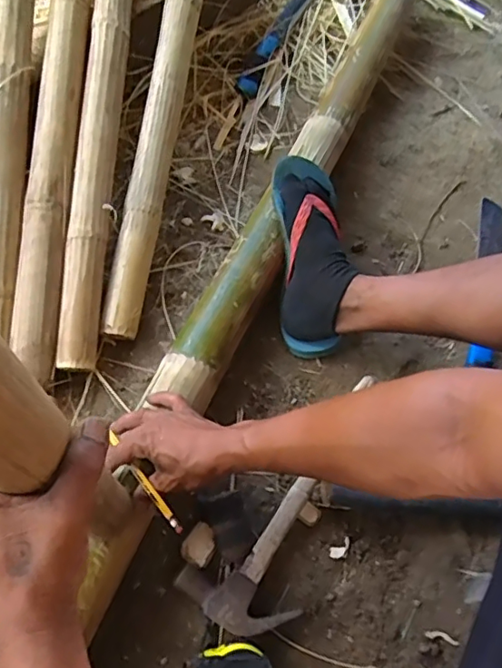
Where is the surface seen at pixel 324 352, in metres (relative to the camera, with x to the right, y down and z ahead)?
(0.097, 0.024, 0.712)

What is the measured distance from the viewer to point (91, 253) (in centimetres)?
69.1

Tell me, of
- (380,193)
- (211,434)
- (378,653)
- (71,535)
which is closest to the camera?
(71,535)

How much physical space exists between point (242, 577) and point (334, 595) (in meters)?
0.115

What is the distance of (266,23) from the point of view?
0.999 metres

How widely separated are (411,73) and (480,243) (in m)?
0.392

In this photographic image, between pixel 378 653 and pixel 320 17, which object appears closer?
pixel 378 653

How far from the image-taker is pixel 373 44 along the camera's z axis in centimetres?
91.4

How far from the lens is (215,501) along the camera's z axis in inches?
23.93

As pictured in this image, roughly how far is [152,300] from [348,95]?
452 millimetres

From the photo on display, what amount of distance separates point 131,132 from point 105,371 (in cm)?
41.9

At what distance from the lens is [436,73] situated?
3.403 feet

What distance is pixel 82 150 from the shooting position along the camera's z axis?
715 millimetres

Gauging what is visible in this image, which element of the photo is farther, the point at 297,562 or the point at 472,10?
the point at 472,10

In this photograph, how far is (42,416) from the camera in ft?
0.884

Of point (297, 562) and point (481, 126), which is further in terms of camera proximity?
point (481, 126)

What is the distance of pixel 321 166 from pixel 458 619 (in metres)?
0.619

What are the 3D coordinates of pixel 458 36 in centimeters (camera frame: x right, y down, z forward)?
(43.0, -61.5, 108.9)

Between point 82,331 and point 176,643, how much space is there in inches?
14.24

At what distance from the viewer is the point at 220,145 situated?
912 millimetres

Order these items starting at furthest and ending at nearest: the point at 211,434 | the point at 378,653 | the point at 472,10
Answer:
the point at 472,10 > the point at 378,653 > the point at 211,434

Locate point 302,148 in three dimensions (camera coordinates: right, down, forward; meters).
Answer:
(0.078, -0.280, 0.806)

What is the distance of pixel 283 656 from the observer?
591 millimetres
